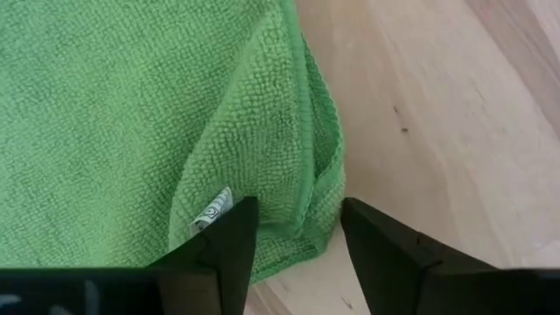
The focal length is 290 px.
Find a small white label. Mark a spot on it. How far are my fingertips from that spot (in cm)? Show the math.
Where the fingertips would meet: at (306, 207), depth ≈ 10.9 cm
Small white label: at (210, 212), depth ≈ 10.2 cm
Forward = object depth - fingertip depth = 10.2 - 10.9 = -0.7 cm
Right of the fingertips ≈ -3.5 cm
Down from the fingertips ≈ 0.1 cm
Total distance = √(forward² + right² + down²) = √((-0.7)² + (-3.5)² + 0.1²) = 3.6 cm
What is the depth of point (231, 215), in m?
0.085
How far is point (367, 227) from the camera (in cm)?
8.5
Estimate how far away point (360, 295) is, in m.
0.115
